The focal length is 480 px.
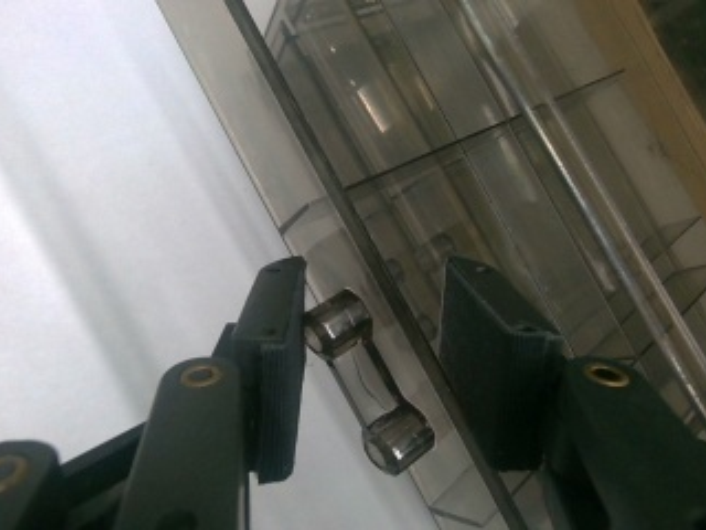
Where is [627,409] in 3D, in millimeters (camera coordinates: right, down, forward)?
(36, 19, 64)

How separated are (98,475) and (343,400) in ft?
0.432

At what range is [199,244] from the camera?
0.176m

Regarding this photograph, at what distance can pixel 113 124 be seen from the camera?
0.566ft

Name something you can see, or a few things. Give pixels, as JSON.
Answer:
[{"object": "drawer box", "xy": [519, 199]}, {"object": "clear bar handle", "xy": [365, 383]}]

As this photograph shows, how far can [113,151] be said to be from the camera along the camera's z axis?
17.0 cm

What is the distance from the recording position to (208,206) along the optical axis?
18.1 centimetres

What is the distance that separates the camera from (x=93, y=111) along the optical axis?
171 mm

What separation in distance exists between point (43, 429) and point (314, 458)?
9.1 centimetres

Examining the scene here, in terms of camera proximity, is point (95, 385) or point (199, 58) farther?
point (199, 58)

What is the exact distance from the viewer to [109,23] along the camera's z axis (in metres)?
0.180

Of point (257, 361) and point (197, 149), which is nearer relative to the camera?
point (257, 361)

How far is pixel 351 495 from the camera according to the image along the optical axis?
0.588 feet

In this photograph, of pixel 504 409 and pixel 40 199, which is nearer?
pixel 504 409

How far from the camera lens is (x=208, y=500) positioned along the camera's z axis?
0.155 ft

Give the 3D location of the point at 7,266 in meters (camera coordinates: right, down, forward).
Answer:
(-0.112, 0.000, 0.149)

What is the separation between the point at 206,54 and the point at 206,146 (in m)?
0.037

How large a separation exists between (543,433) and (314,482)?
12.0 centimetres
